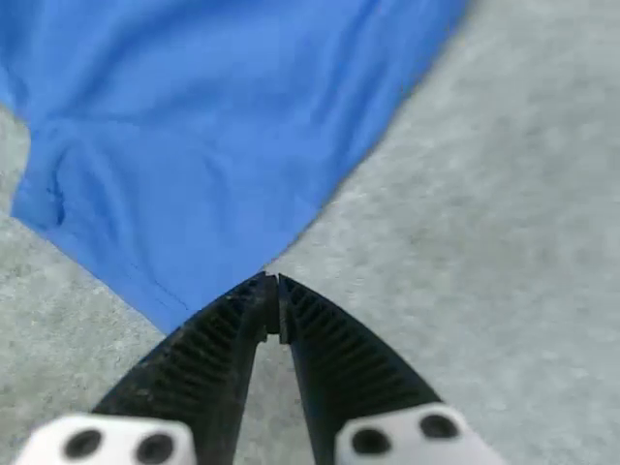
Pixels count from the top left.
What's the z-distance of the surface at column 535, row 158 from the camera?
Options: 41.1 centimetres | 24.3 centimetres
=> 24.3 centimetres
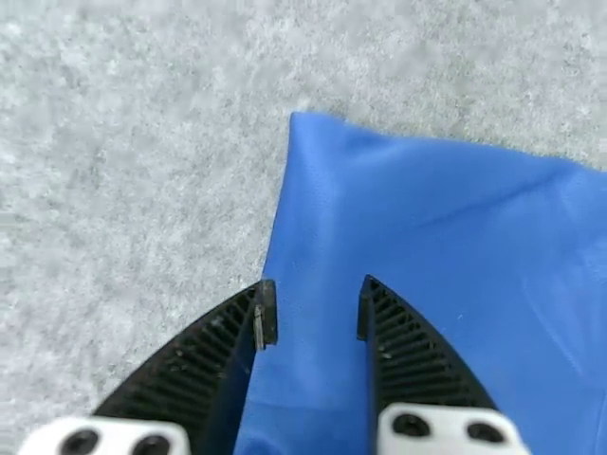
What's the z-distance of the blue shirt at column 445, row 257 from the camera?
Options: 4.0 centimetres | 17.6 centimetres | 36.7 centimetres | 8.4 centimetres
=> 17.6 centimetres
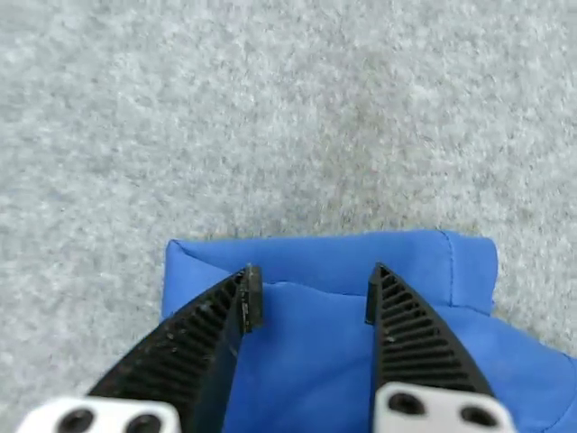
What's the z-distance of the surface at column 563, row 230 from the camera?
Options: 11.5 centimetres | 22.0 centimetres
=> 22.0 centimetres
